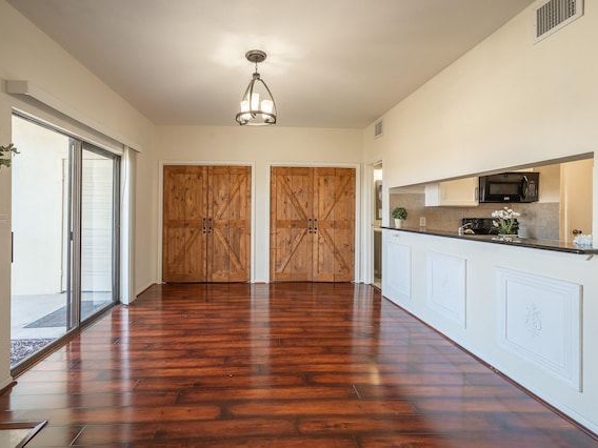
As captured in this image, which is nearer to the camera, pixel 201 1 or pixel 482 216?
pixel 201 1

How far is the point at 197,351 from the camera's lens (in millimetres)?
3118

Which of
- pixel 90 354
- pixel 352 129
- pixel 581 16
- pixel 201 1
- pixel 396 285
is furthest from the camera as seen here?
pixel 352 129

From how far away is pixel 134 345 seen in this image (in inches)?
129

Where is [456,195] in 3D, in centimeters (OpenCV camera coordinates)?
(207, -38, 454)

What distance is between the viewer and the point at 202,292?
5.42 metres

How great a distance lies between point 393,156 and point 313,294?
236 cm

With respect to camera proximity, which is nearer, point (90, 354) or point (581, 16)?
point (581, 16)

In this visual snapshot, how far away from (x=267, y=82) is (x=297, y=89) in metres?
0.41

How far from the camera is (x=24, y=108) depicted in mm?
2671

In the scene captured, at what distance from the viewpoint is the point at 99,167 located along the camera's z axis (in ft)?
14.2

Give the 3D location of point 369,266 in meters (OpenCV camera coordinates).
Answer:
(1.24, 0.75, 6.14)

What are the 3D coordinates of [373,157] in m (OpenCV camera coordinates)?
(1.24, -1.11, 5.77)

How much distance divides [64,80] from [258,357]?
3.05 m

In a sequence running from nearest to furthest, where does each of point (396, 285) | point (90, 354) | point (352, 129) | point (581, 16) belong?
point (581, 16)
point (90, 354)
point (396, 285)
point (352, 129)

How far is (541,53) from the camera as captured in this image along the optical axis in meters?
2.34

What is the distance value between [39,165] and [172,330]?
196 cm

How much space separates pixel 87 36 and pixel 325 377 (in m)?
3.39

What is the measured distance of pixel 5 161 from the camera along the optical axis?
6.93ft

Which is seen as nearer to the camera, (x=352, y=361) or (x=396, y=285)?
(x=352, y=361)

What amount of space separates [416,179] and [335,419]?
2.95 meters

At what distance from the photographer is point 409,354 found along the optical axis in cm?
303

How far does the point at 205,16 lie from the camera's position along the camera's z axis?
2.65m
